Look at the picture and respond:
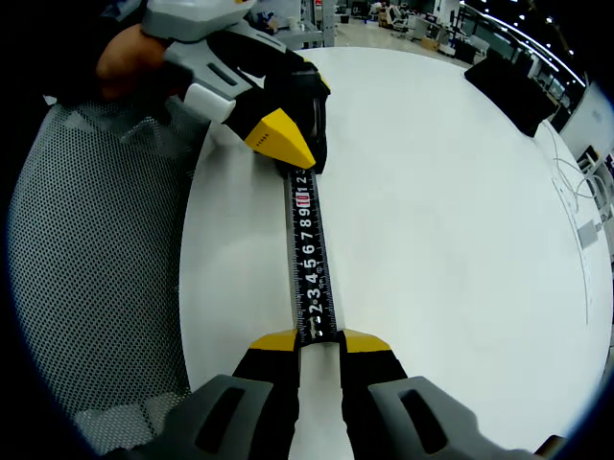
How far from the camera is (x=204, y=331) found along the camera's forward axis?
0.420 feet

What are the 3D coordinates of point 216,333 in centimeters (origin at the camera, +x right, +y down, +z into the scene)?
(-7.4, 7.4, 12.7)

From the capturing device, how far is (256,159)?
186 millimetres

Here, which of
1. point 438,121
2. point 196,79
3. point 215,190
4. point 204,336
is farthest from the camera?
point 438,121

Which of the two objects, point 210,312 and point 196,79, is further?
point 210,312

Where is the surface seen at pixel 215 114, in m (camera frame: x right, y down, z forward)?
(-0.057, -0.070, 0.092)

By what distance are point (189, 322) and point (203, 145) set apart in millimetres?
198

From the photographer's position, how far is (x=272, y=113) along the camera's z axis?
0.11 m

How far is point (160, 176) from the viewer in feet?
0.55

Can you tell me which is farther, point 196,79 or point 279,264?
point 279,264

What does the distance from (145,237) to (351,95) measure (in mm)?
294

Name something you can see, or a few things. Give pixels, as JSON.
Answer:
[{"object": "mesh chair seat", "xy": [85, 240]}]

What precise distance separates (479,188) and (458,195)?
0.04 meters

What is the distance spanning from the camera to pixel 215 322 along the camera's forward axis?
13.1cm

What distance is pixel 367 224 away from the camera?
0.15 m

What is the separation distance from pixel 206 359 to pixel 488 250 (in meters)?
0.26

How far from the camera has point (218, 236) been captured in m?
0.16

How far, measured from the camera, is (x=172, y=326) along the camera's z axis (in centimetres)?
14.1
